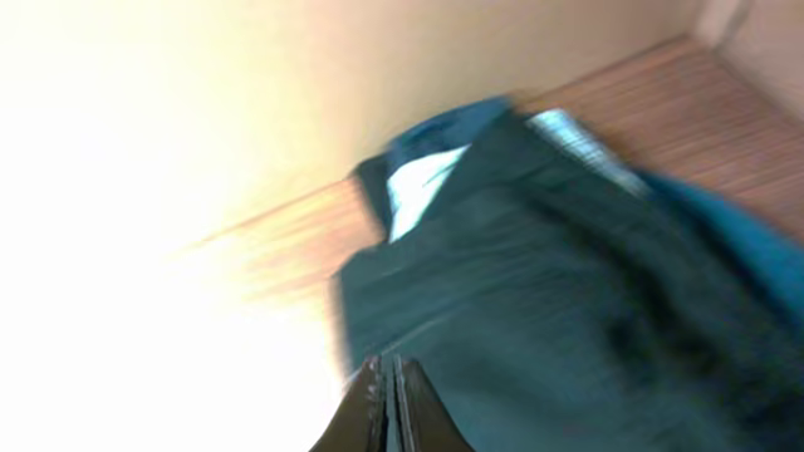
How far in front of the end effector tip, along its axis, is the garment located at x=553, y=276 (centimetres)? Answer: 16.3 cm forward.
teleop check: sideways distance from claw to the garment located at x=553, y=276 (centimetres)? Answer: Estimate: 10.3 cm to the right.
